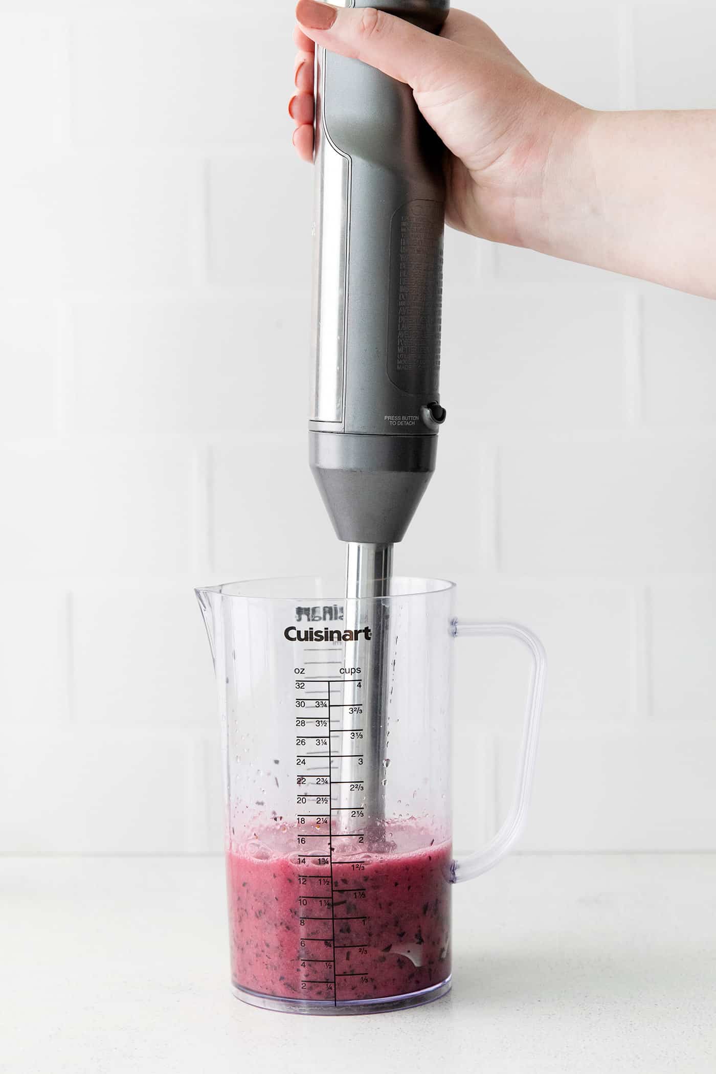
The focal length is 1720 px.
[request] Say the depth of the clear measuring pitcher.
[reply] ~73.8cm
[request] Depth reading at the surface at (18, 833)?
[reply] ~102.5cm
[request] Camera-to-pitcher handle located at (525, 750) range?
[reply] ~79.2cm
[request] Is distance camera to the surface at (286, 185) smaller than 200cm?
[reply] yes
[request] How much distance separates the camera from the stainless steel blender shaft located at (371, 682)?
[reply] ~74.1cm
